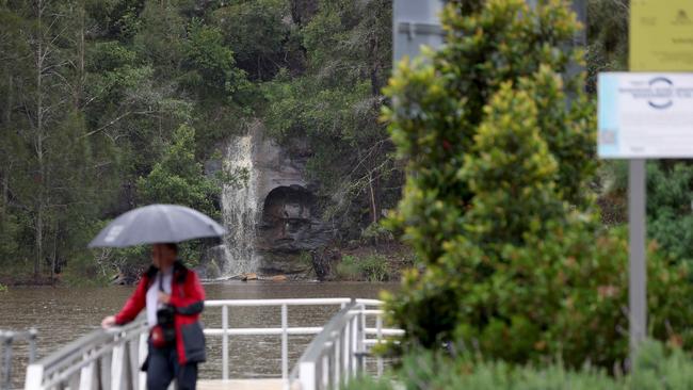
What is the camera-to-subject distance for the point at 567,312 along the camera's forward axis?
1220cm

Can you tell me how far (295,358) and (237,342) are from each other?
22.7 feet

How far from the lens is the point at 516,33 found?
14689 mm

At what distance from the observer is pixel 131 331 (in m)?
17.3

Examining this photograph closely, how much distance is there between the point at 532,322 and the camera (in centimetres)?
1261

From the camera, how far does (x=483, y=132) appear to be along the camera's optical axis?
13556 mm

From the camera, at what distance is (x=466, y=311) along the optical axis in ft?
43.3

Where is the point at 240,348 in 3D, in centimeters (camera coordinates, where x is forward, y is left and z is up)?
(5277, 229, -333)

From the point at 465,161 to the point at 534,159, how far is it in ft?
2.23

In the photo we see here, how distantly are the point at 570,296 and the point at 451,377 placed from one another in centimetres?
117

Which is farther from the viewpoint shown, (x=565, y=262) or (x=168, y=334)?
(x=168, y=334)

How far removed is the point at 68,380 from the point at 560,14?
12.1ft

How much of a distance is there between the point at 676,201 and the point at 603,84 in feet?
16.1

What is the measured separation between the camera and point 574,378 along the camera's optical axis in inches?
426

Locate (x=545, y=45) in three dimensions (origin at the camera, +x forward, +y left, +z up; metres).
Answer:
(14.68, -1.20, 0.90)

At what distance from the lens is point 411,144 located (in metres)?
14.6

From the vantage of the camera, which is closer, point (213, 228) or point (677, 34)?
point (677, 34)

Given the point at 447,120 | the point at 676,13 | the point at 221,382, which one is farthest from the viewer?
the point at 221,382

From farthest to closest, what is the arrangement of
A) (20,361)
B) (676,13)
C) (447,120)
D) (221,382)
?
(20,361), (221,382), (447,120), (676,13)

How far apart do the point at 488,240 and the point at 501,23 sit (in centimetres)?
182

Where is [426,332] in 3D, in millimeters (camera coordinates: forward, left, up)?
(14153, -467, -801)

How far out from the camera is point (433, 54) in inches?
585
